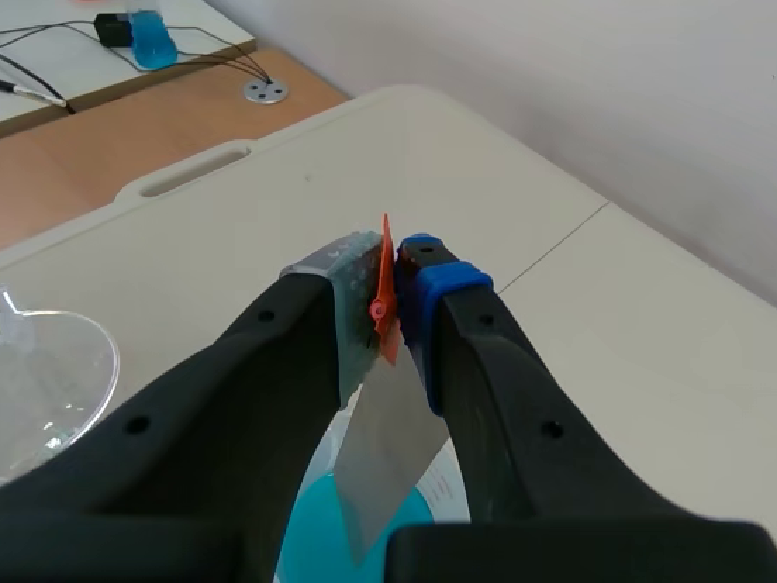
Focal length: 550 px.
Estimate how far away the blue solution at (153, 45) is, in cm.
86.4
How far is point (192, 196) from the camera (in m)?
0.46
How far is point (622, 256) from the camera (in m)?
0.48
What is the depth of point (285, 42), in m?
1.01
